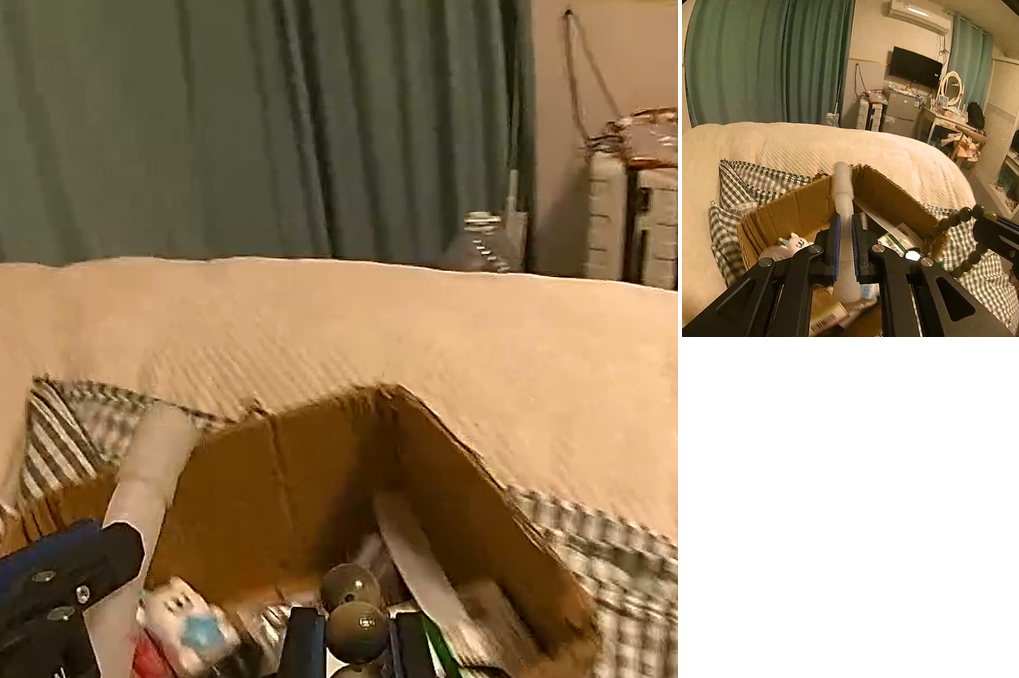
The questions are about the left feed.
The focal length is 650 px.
The depth of the spot at (611,276) is 184 cm.
Along the camera's viewing axis, the spot at (566,143) is 213 cm out.
Of the spot at (432,434) and the spot at (477,124), the one with the larger depth is the spot at (477,124).
The camera is separated from the spot at (412,187) by 251 cm.
The Euclidean distance from the spot at (611,276) to the spot at (566,143) measures 58 cm.
The camera's distance to the spot at (657,272) comes out to 178 cm.
